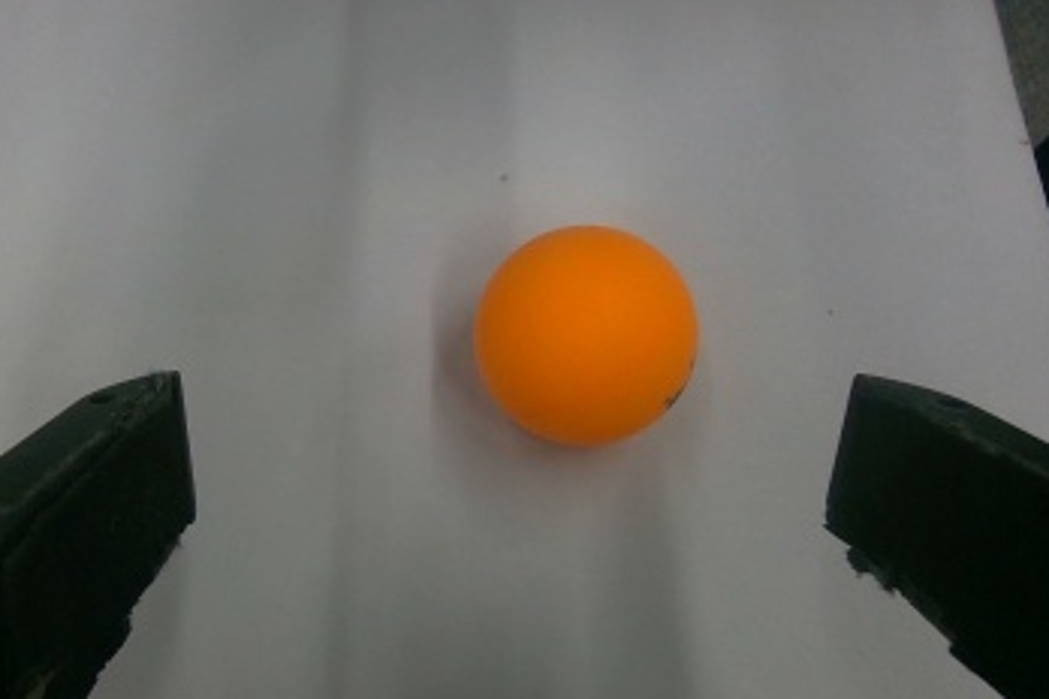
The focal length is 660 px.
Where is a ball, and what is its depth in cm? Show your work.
Pixel: (586, 335)
Edge pixels: (477, 335), (697, 335)
Apparent size = 697 - 477 = 220 px
Real size ≈ 3.8 cm
Distance from the camera = focal length * real size / apparent size = 660 * 3.8 / 220 = 11.4 cm
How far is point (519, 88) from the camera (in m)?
0.157
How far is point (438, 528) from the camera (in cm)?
13.2
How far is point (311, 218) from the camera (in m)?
0.150
